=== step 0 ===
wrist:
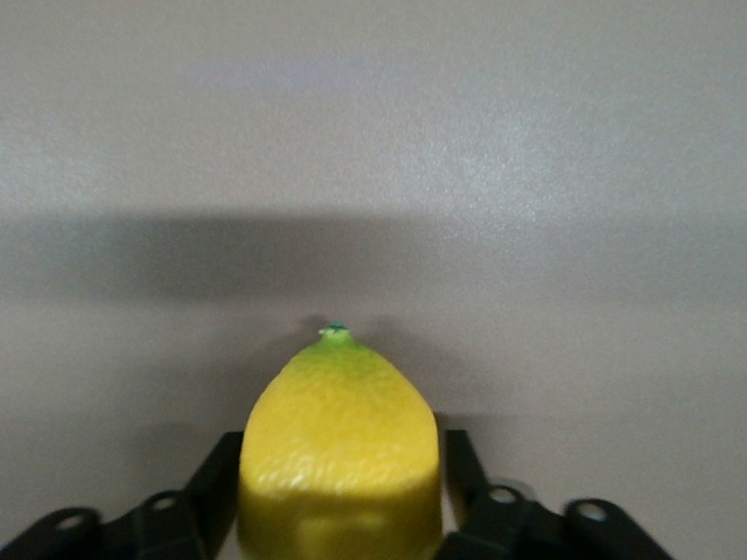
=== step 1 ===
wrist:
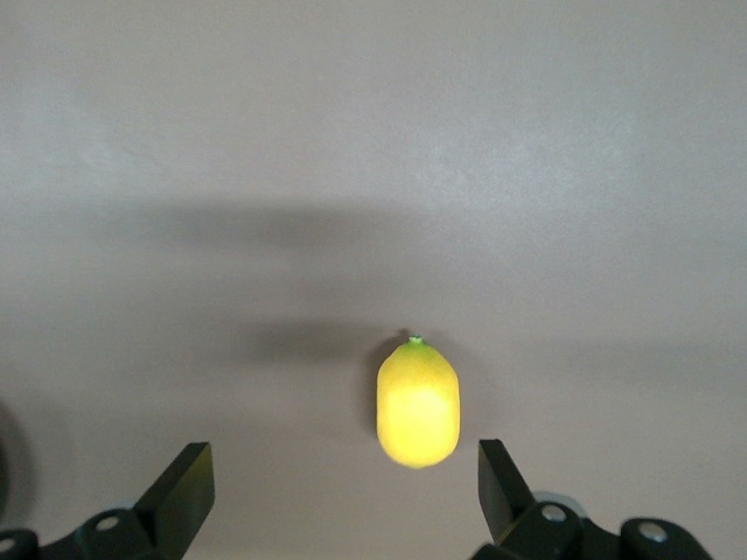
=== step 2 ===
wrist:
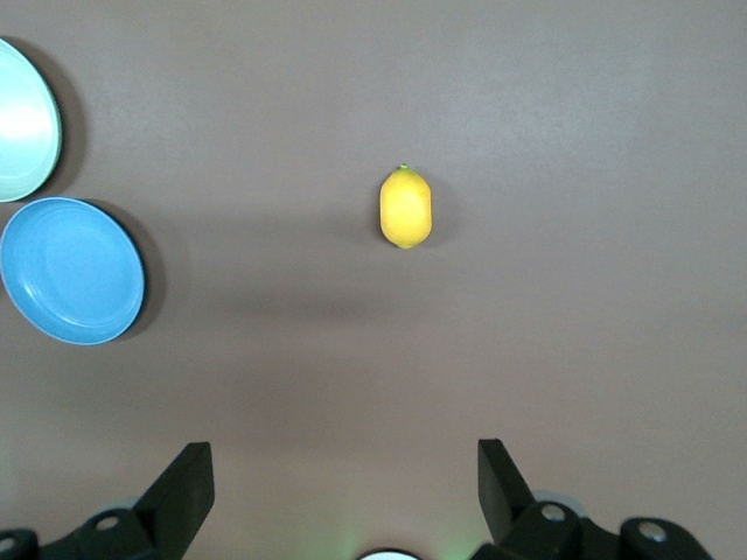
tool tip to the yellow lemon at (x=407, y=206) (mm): 340
